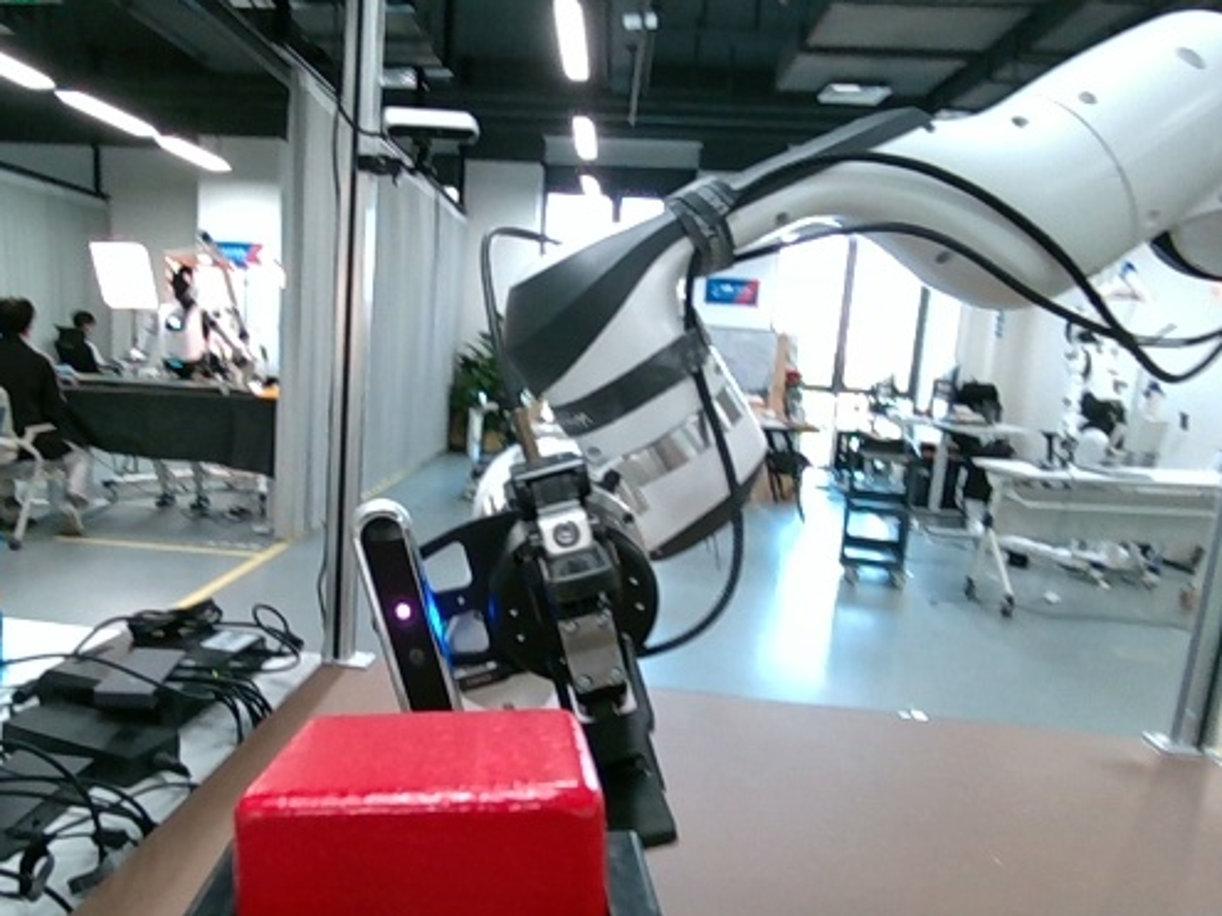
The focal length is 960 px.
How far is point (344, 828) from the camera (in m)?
0.128
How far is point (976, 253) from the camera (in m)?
0.483
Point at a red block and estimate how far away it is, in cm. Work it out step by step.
Position in the image: (420, 850)
Endpoints: (240, 907), (606, 907)
Size in pixels = 606 − 240 = 366 px
True size ≈ 4.9 cm
Depth = focal length × true size ÷ size in pixels = 960 × 4.9 ÷ 366 = 12.9 cm
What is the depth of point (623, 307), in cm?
45.9
